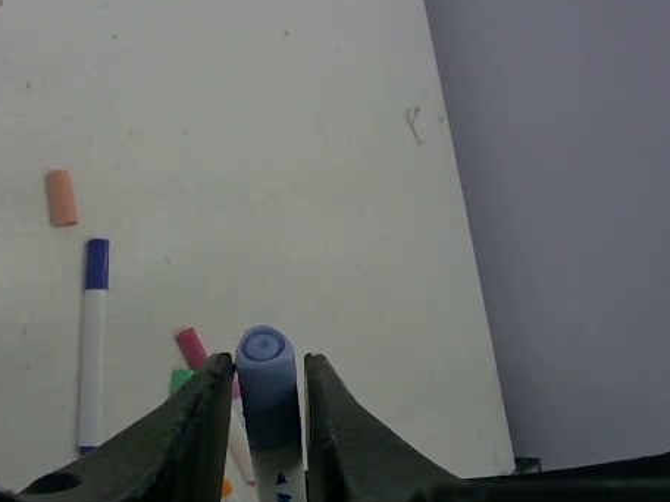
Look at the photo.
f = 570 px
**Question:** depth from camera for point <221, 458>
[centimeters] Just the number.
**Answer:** 12.8

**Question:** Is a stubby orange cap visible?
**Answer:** yes

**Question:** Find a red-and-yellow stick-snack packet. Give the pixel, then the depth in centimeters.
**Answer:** not in frame

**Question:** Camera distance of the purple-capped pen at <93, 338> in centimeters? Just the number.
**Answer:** 31.5

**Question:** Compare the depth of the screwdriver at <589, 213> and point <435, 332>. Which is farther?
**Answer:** not found

